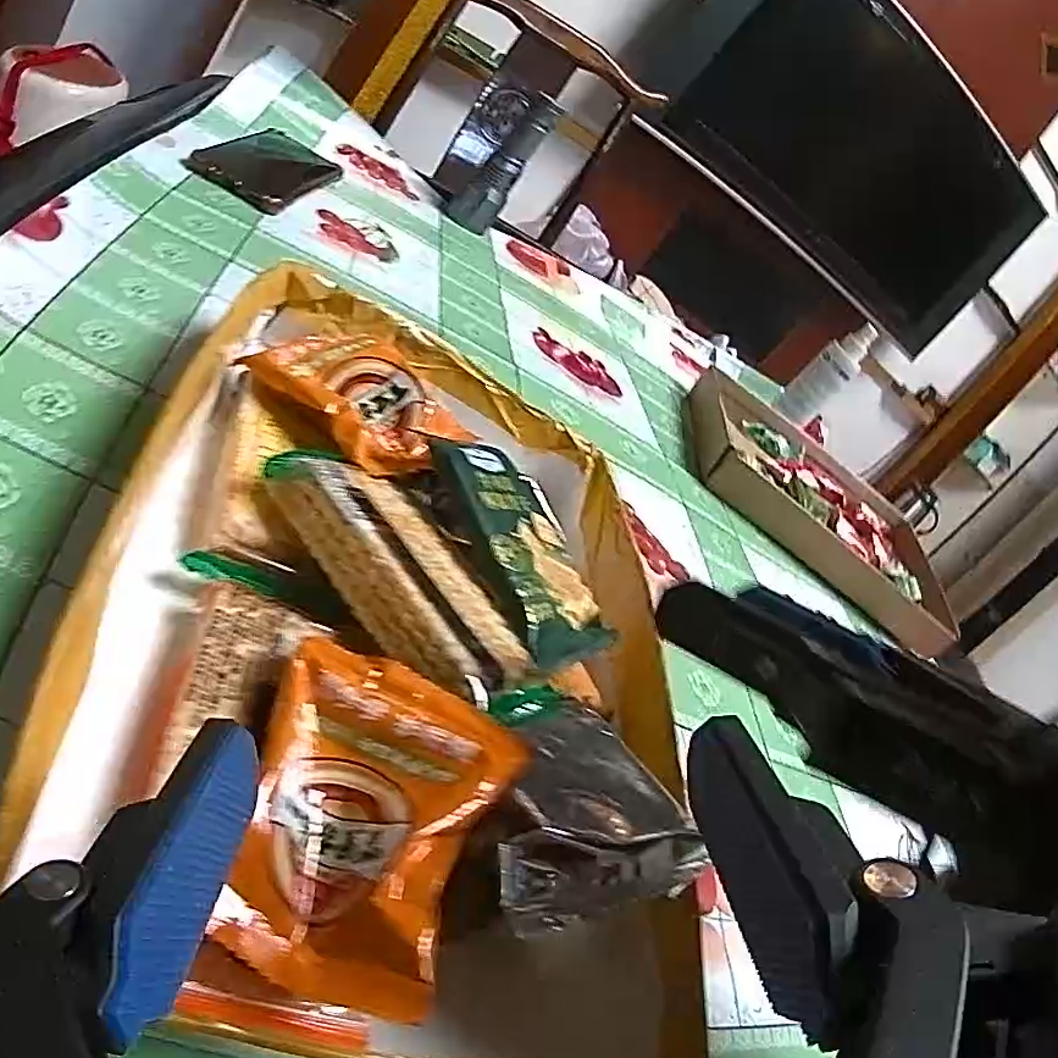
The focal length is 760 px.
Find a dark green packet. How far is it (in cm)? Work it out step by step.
Pixel: (497, 515)
Endpoints: (445, 439), (587, 655)
Apparent size = sqrt((587 - 445)^2 + (655 - 439)^2) = 258 px
True size ≈ 8.7 cm
Depth = focal length * true size / apparent size = 760 * 8.7 / 258 = 25.6 cm
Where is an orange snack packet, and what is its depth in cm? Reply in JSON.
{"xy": [382, 768], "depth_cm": 16.7}
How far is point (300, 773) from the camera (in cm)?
15.9
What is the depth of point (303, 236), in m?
0.455
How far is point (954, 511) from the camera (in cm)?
249.7
